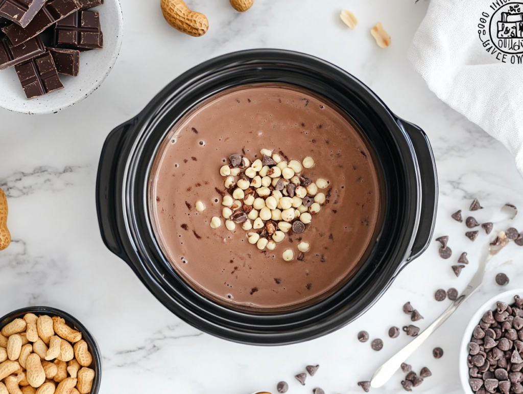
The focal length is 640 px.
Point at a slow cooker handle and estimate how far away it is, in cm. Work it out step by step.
Position in the image: (112, 189)
Edges: (110, 249), (115, 128)
Apparent size = √((115 − 110)² + (249 − 128)²) = 121 px
Real size ≈ 10.3 cm
Depth = focal length × real size ÷ apparent size = 640 × 10.3 ÷ 121 = 54.5 cm
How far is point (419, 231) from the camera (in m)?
0.543
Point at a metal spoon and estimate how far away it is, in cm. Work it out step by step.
Position in the image: (430, 329)
Edges: (376, 386), (516, 209)
Apparent size = √((516 − 376)² + (386 − 209)²) = 226 px
Real size ≈ 21.6 cm
Depth = focal length × real size ÷ apparent size = 640 × 21.6 ÷ 226 = 61.2 cm
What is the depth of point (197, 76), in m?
0.540
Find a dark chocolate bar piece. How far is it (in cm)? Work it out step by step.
Position in the image: (39, 75)
Edges: (20, 80), (57, 71)
Apparent size = √((57 − 20)² + (80 − 71)²) = 38 px
Real size ≈ 3.4 cm
Depth = focal length × real size ÷ apparent size = 640 × 3.4 ÷ 38 = 57.3 cm
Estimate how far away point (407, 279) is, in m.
0.614
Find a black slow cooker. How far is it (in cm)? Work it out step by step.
Position in the image: (326, 83)
Edges: (96, 193), (436, 195)
Apparent size = √((436 − 96)² + (195 − 193)²) = 340 px
Real size ≈ 29.1 cm
Depth = focal length × real size ÷ apparent size = 640 × 29.1 ÷ 340 = 54.8 cm
